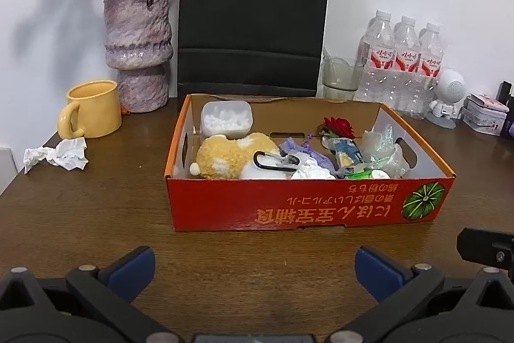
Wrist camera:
For someone opposite the camera, to bring the fuzzy yellow plush closer to the glossy yellow mug, should I say move it to your left or right?
A. right
B. left
Answer: A
If the robot grabbed the glossy yellow mug when it meant to grab the fuzzy yellow plush, did it err to the right or left?
A. left
B. right
Answer: A
If you crop this photo a little at a time from the top edge, which of the glossy yellow mug or the black carabiner gets cut off first?
A. the black carabiner
B. the glossy yellow mug
Answer: B
